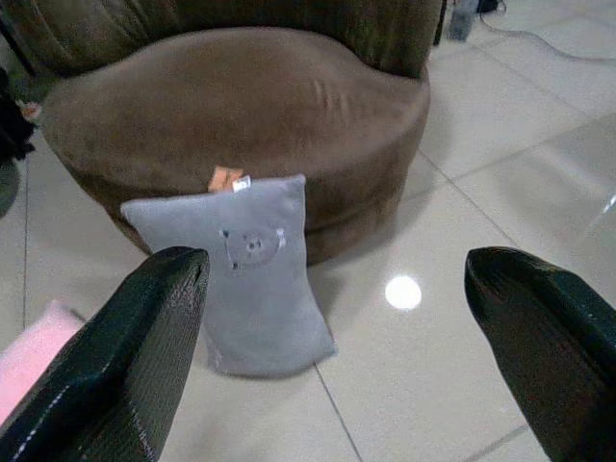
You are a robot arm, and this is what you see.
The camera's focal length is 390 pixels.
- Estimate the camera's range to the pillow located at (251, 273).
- 588 mm.
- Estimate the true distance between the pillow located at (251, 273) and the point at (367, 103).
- ~367 mm
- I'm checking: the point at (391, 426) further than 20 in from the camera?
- Yes.
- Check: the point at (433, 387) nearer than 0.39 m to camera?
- No.
